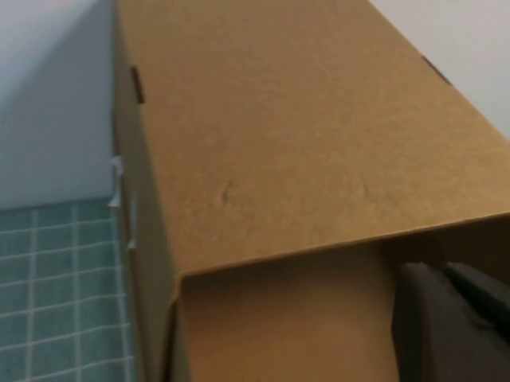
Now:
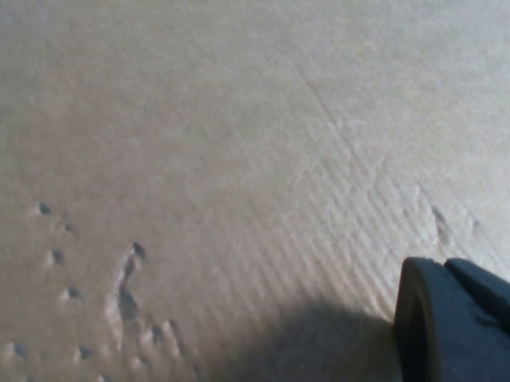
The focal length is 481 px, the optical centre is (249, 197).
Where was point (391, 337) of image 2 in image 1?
on the gripper
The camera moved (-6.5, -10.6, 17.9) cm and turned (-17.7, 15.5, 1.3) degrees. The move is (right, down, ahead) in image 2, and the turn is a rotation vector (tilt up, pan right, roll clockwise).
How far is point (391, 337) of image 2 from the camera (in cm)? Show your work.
In image 1: it moves with the camera, so can't triangulate
Depth ≈ 11.0 cm
